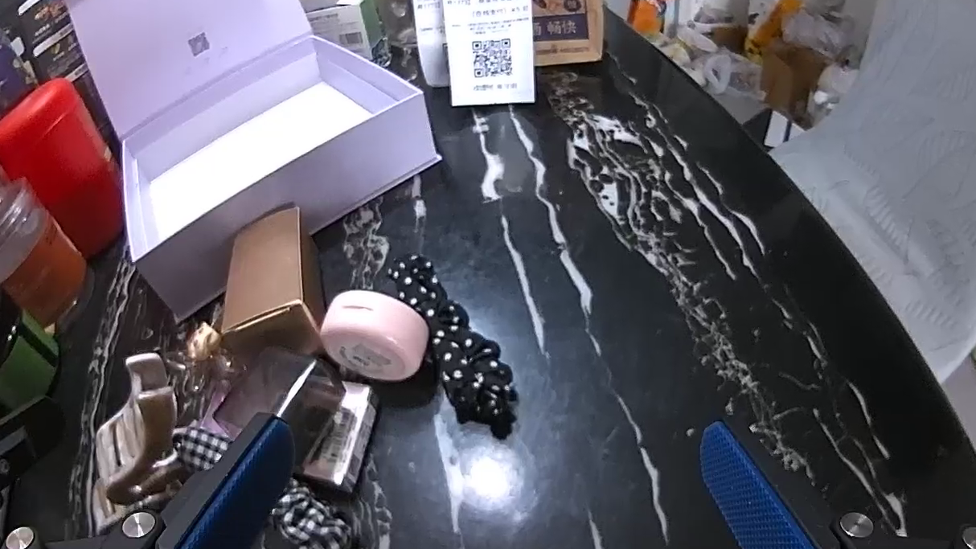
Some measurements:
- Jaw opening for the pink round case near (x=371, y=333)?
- 48 millimetres
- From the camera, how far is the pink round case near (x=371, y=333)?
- 209 millimetres
